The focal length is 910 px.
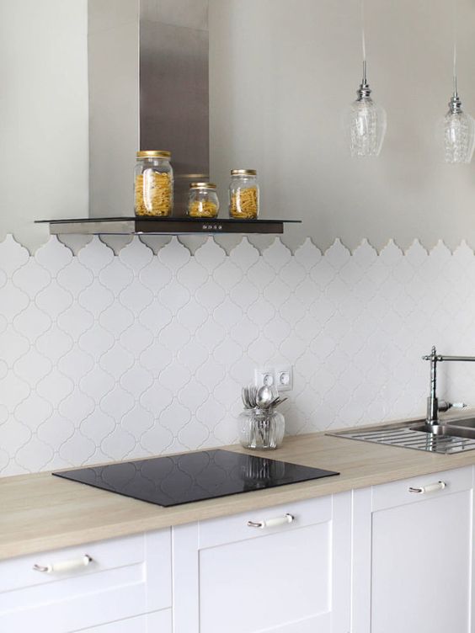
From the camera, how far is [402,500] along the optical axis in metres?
2.60

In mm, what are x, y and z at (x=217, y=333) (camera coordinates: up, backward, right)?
(-55, -2918, -63)

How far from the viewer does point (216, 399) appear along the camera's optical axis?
2.92 meters

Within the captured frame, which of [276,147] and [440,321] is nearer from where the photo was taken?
[276,147]

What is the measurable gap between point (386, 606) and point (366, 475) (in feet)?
1.30

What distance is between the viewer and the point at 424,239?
358cm

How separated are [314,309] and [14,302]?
1.15 meters

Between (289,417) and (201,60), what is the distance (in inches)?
49.0

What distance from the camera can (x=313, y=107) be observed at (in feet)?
10.4

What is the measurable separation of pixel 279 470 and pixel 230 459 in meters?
0.24

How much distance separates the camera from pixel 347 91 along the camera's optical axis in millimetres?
3283

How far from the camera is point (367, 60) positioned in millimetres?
3342

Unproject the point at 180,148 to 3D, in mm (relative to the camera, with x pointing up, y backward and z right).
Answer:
(455, -2473, -154)

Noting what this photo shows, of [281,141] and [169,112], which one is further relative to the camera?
[281,141]

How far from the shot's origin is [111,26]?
247cm

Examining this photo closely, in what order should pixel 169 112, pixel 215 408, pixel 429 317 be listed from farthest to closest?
pixel 429 317
pixel 215 408
pixel 169 112

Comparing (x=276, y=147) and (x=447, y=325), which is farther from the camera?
(x=447, y=325)

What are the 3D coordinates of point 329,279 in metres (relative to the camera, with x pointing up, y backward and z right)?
(0.13, -3.25, 0.33)

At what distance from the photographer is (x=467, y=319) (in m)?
3.75

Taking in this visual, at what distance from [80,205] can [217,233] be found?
0.42 m

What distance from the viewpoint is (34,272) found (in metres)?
2.49

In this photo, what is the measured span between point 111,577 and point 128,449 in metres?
0.73

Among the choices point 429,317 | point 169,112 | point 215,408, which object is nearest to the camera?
point 169,112
